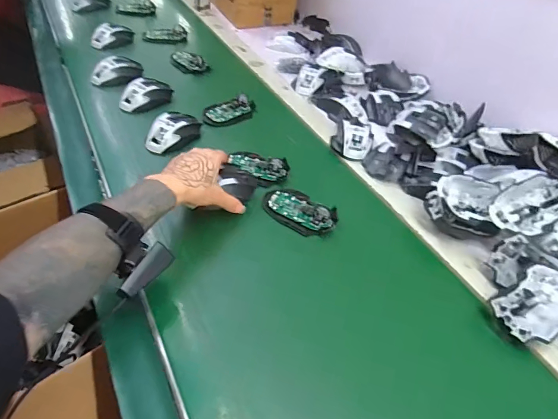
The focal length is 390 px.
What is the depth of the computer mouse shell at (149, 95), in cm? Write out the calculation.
Endpoints: (118, 107), (171, 88)
Actual size ≈ 11.6 cm
Size in pixels = √((171 − 118)² + (107 − 88)²) = 56 px
Distance = focal length × actual size / size in pixels = 390 × 11.6 / 56 = 80.8 cm
